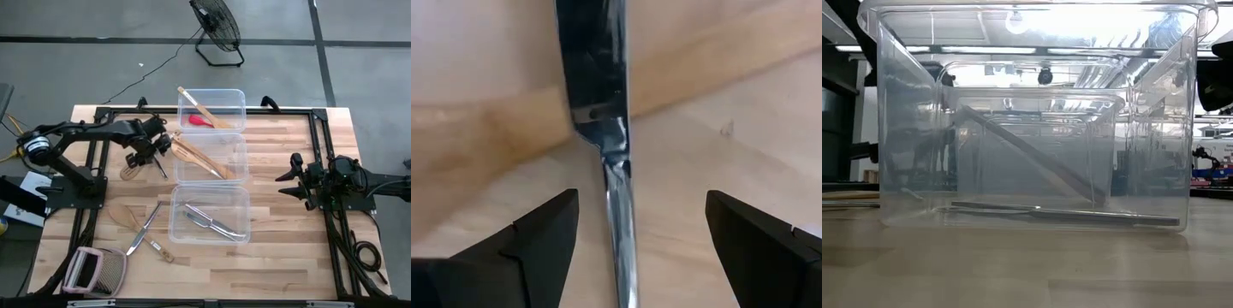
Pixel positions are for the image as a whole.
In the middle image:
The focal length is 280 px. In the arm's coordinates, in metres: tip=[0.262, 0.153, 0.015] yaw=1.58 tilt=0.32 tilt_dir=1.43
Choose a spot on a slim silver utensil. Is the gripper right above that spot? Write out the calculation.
Slim silver utensil: pixel (615, 181)
Going straight down, the gripper lands at: (627, 186)
Offset right in the image ≈ -0.005 m
Offset up in the image ≈ 0.003 m
Image right, in the arm's axes = (cos(yaw), sin(yaw)) = (cos(1.58), sin(1.58)) = (-0.009, 1.000)
Image up, in the arm's axes = (-sin(yaw), cos(yaw)) = (-1.000, -0.009)
Move = offset right × image right + offset up × image up = -0.005 × (-0.009, 1.000) + 0.003 × (-1.000, -0.009) = (-0.003, -0.005) m
Goal = tip + move = (0.262, 0.153) + (-0.003, -0.005) = (0.259, 0.148) m
Length of the move = √((-0.003)² + (-0.005)²) = 0.006 m
Lined up (within 0.02 m)? 0.006 < 0.02, so yes
